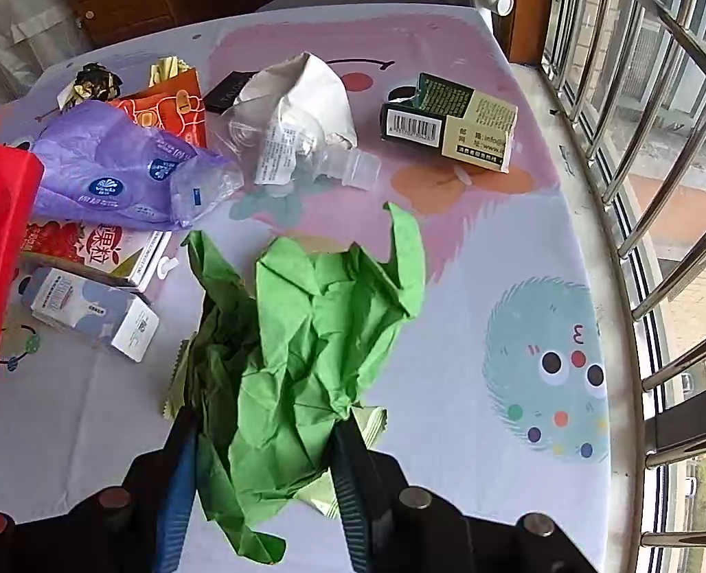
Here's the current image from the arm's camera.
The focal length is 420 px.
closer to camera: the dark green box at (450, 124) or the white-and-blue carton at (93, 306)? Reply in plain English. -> I'd say the white-and-blue carton.
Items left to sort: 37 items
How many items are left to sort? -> 37 items
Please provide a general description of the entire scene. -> A table covered with a pastel cloth printed with cartoon creatures holds assorted packaging, including boxes, a purple plastic pack and a clear plastic container. A crumpled sheet of green paper lies in front of the two dark gripper fingers. Metal railings and a window run along the right side.
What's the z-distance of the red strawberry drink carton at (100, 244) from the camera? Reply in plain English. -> About 24.7 cm from the camera.
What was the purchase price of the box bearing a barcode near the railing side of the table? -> The price of that box cannot be determined from the photo.
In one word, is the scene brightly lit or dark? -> Bright
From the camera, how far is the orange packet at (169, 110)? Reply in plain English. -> About 29.8 cm.
